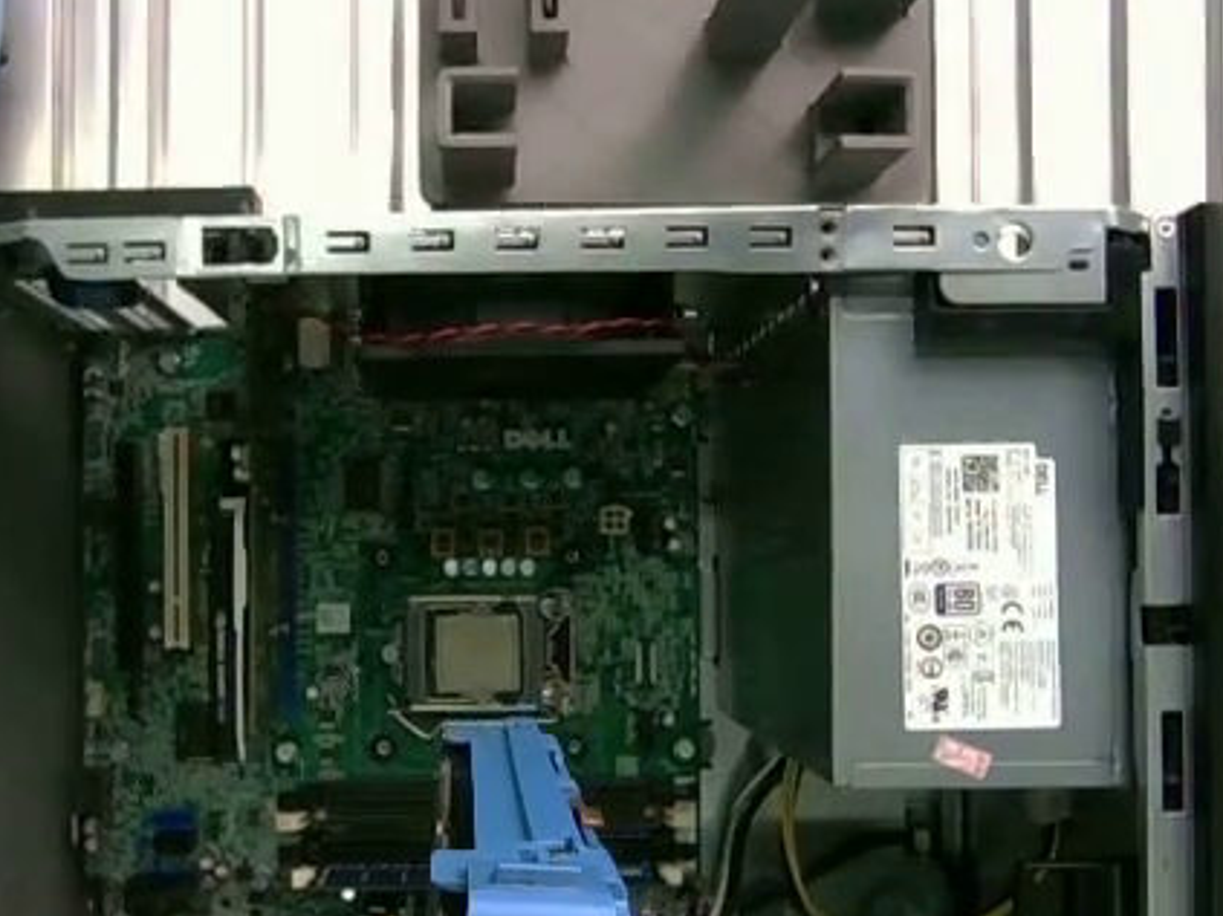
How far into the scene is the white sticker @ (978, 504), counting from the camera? Roughly 30.9 centimetres.
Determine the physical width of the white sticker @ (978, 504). Roughly 4.2 centimetres.
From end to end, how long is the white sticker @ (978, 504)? Roughly 7.7 centimetres.
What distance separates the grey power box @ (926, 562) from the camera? Roughly 30.9 centimetres.
